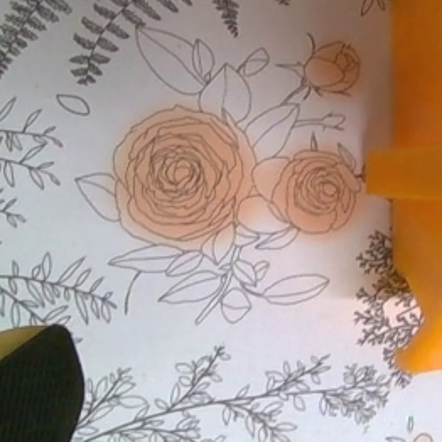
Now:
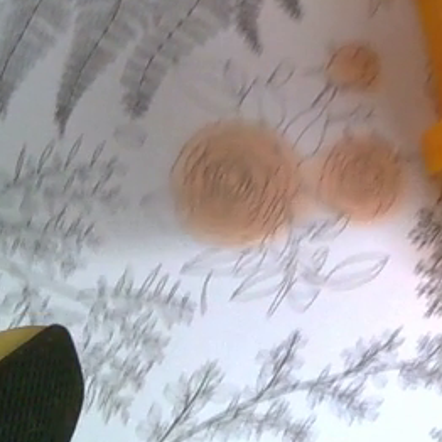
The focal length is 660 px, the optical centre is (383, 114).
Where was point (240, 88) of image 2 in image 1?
[206, 71]
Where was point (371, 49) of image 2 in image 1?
[355, 53]
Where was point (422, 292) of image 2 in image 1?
[360, 318]
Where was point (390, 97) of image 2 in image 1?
[365, 107]
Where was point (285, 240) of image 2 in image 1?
[228, 245]
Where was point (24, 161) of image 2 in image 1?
out of view
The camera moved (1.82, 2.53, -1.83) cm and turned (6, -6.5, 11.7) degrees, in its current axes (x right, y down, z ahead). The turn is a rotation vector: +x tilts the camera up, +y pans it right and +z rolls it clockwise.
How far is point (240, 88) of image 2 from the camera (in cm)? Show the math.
In image 1: (206, 71)
Lens distortion: small
Without the rotation = (206, 71) rotated by (-6, 6.5, -11.7) degrees = (286, 168)
Disparity in y = 168 - 88 = 80 px
Pixels from centre = 168 - 114 = 54 px
Depth = (focal length * move down - pixels from centre * move ahead) / disparity = (660 * 2.53 - 54 * (-1.83)) / 80 = (1669.8 - (-98.82)) / 80 = 1768.62 / 80 = 22.1 cm
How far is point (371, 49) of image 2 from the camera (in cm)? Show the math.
In image 1: (355, 53)
Lens distortion: small
Without the rotation = (355, 53) rotated by (-6, 6.5, -11.7) degrees = (425, 121)
Disparity in y = 121 - 49 = 72 px
Pixels from centre = 121 - 114 = 7 px
Depth = (focal length * move down - pixels from centre * move ahead) / disparity = (660 * 2.53 - 7 * (-1.83)) / 72 = (1669.8 - (-12.81)) / 72 = 1682.61 / 72 = 23.4 cm
